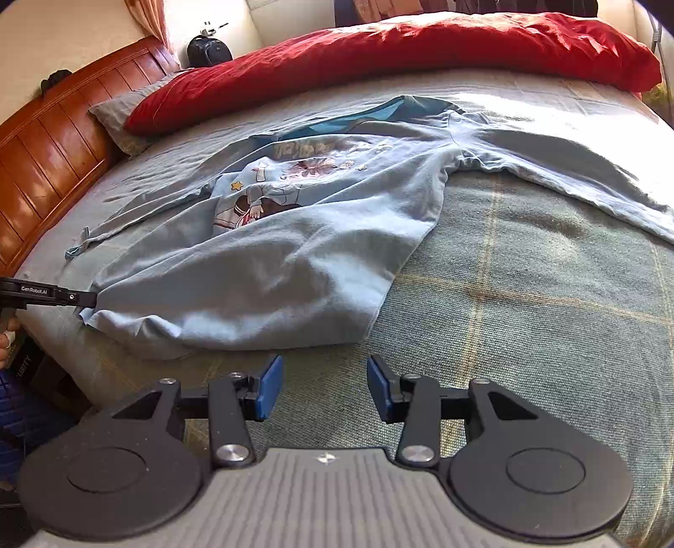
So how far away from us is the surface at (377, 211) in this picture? About 24.1 cm from the camera.
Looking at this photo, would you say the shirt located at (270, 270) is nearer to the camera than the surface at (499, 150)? yes
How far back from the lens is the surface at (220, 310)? Roughly 22.5 cm from the viewpoint.
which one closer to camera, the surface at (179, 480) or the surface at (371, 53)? Looks like the surface at (179, 480).
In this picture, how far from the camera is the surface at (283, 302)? Approximately 20.3 cm.
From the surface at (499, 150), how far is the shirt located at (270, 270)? roughly 25.8 cm
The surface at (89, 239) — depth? 48.3 cm from the camera.
